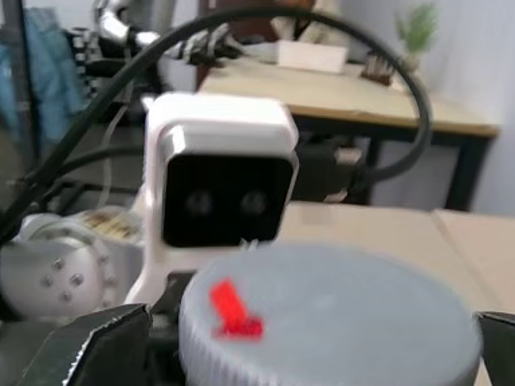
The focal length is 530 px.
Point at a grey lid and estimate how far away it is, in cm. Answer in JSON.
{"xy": [365, 359], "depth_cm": 8.2}
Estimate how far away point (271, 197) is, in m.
0.173
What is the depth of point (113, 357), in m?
0.077
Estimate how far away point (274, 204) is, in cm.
17.5
